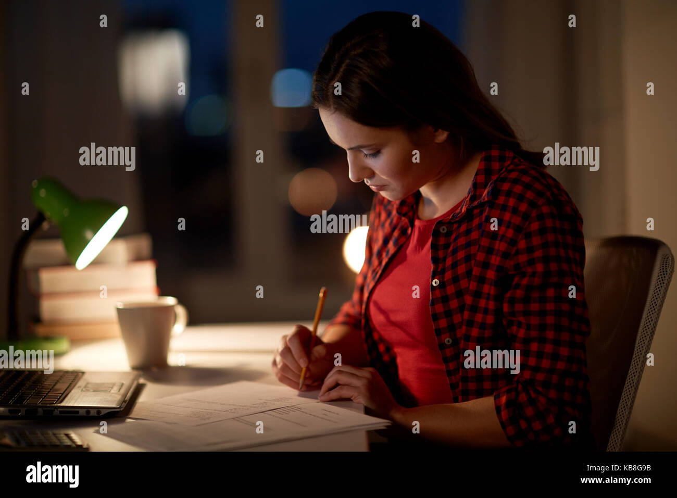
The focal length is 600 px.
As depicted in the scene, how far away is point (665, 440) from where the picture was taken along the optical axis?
1.38m

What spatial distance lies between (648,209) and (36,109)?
73.2 inches

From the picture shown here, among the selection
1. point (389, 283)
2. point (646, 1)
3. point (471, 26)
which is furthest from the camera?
point (471, 26)

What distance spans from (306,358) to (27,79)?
1540 millimetres

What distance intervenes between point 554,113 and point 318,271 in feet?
3.55

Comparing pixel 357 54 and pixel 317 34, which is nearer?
pixel 357 54

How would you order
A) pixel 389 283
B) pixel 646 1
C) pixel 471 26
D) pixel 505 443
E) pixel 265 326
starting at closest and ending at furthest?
pixel 505 443 < pixel 389 283 < pixel 646 1 < pixel 265 326 < pixel 471 26

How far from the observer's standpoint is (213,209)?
248 cm

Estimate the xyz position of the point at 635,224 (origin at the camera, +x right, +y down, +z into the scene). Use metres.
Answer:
(0.74, -0.06, 1.49)

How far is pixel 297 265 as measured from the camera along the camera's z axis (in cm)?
240

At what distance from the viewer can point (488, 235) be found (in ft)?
3.12

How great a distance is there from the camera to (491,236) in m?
0.95

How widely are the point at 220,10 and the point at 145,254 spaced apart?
3.40 ft

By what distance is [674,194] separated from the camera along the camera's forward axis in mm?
1322

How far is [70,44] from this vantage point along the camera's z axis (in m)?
2.01

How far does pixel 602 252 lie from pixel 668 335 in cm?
42

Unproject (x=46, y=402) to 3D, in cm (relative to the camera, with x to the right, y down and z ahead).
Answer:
(-42, 22, 87)

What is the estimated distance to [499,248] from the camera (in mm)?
919

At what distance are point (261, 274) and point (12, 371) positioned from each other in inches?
49.3

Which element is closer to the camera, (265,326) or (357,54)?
(357,54)

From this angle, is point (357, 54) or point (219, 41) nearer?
point (357, 54)

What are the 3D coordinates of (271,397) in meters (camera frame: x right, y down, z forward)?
(-0.11, 0.24, 0.97)

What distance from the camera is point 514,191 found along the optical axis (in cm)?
93
